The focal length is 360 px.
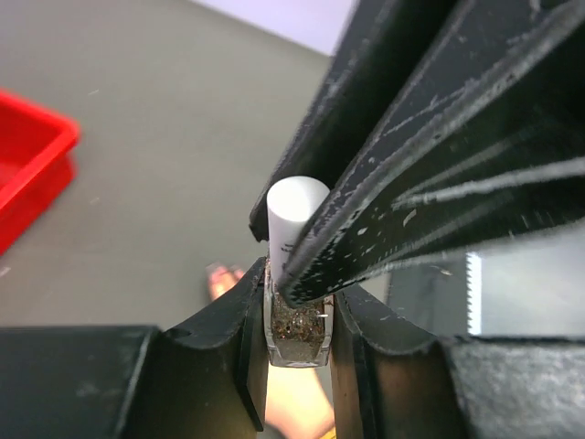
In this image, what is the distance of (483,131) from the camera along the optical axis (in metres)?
0.067

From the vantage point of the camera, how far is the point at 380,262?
0.302ft

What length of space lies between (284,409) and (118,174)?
33.9 centimetres

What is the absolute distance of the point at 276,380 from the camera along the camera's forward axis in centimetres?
33.5

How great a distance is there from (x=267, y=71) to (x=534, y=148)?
62.0 centimetres

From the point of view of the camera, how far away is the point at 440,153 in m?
0.067

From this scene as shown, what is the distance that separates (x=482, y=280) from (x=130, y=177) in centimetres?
49.4

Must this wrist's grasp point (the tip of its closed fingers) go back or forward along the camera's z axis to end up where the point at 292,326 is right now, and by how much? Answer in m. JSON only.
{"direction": "back", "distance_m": 0.046}

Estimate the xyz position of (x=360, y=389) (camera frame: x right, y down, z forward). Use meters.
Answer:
(0.010, 0.028, 0.059)

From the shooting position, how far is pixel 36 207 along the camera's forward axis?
1.242 ft

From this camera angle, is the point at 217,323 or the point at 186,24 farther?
the point at 186,24

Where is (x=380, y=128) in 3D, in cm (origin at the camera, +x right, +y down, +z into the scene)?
(1.7, -1.8, 7.1)

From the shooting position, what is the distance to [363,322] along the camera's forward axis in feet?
0.272

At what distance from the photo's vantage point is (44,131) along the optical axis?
1.253 ft

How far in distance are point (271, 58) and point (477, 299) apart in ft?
1.729

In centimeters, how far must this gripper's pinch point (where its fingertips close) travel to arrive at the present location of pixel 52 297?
32.9

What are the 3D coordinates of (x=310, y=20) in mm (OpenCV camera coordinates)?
(25, -380, 676)

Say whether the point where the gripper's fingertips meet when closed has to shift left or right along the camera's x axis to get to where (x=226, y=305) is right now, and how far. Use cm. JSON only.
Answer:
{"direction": "left", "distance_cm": 2.0}

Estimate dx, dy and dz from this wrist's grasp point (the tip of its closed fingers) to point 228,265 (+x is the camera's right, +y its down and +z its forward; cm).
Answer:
(-8.3, 3.5, 27.2)

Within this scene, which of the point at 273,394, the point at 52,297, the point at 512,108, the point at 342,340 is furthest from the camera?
the point at 52,297

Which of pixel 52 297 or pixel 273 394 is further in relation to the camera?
pixel 52 297

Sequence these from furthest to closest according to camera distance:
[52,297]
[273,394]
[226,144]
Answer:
[226,144] → [52,297] → [273,394]

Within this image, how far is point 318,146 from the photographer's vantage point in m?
0.086

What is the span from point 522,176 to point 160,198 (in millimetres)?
431

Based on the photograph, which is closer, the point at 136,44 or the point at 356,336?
the point at 356,336

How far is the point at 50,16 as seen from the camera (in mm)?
570
